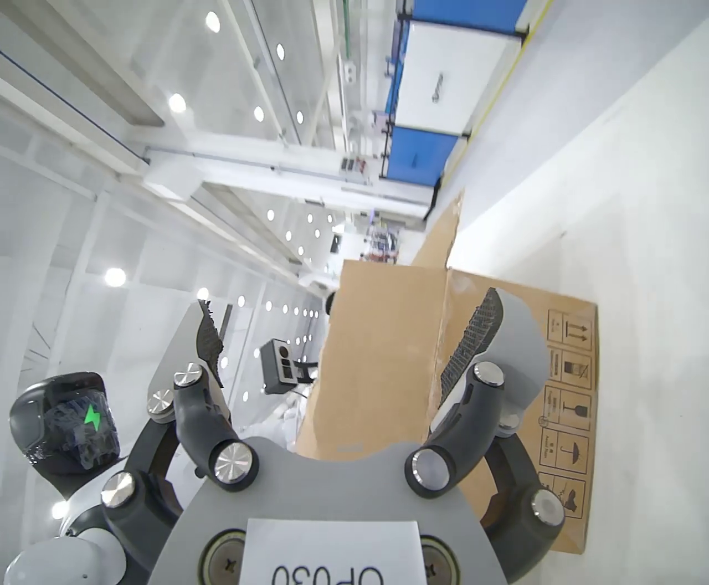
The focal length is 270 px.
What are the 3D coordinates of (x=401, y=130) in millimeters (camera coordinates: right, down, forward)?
(881, -2262, 3809)

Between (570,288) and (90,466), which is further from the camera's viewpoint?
(90,466)

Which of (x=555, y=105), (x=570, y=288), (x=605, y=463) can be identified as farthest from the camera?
(x=555, y=105)

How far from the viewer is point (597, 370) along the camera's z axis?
242 millimetres

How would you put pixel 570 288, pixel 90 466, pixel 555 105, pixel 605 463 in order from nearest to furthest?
pixel 605 463
pixel 570 288
pixel 90 466
pixel 555 105

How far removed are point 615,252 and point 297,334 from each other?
787.6 cm

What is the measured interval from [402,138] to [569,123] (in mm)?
2941

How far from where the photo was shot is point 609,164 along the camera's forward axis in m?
0.262

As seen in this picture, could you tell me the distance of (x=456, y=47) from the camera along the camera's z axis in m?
2.461

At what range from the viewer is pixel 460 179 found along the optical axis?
3.509 m

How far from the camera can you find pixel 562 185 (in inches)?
13.39

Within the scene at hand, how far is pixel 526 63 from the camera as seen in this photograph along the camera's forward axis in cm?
193.5

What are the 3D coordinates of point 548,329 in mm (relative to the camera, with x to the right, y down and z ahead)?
(218, 48, 266)

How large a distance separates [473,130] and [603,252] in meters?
3.804

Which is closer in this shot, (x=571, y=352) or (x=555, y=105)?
(x=571, y=352)

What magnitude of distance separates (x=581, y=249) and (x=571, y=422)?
7.55 inches

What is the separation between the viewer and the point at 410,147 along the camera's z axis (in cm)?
411.3

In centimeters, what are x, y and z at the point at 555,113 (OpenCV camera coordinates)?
(132.3, -105.3, 149.7)

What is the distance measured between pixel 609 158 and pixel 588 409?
0.269 meters

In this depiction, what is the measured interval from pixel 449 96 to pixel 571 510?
392.8 cm

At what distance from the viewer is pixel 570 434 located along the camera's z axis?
0.759ft

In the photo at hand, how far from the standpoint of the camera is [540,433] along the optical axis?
0.237 meters

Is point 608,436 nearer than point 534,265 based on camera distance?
Yes
